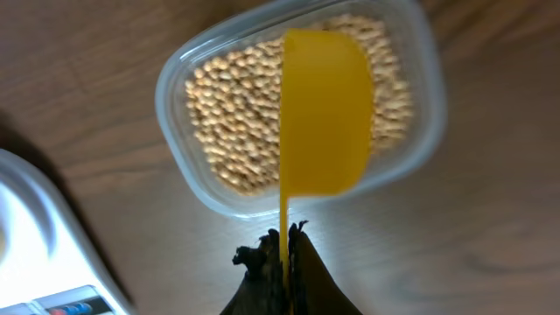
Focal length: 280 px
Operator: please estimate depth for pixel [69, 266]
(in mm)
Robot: Roughly 260 millimeters from the viewpoint.
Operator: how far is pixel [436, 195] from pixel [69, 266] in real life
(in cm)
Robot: Looks like 34.2 centimeters.
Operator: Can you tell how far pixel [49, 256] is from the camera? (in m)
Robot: About 0.250 meters.
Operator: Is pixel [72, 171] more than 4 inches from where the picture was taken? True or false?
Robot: true
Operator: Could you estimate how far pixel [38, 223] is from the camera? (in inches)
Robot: 9.2 inches or so.
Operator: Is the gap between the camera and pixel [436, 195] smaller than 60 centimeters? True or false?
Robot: true
